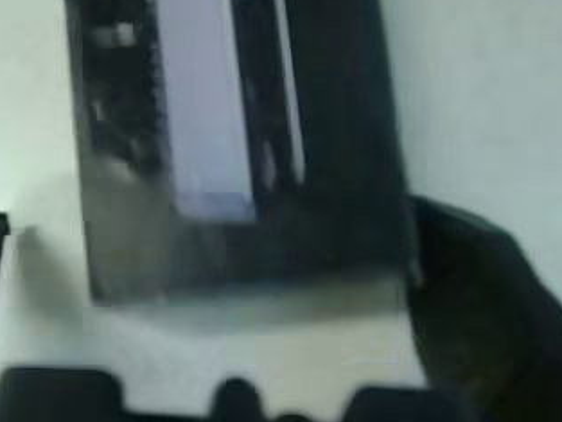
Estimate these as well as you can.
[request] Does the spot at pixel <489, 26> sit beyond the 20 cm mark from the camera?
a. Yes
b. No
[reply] b
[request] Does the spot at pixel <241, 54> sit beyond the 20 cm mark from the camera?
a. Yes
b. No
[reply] b
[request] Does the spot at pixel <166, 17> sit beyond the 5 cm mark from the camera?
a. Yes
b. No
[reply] a
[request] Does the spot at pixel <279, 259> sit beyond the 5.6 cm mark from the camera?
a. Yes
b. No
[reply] a
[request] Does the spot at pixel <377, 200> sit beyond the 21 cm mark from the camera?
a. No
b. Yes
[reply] a
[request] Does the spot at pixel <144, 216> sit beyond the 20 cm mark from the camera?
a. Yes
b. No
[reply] b
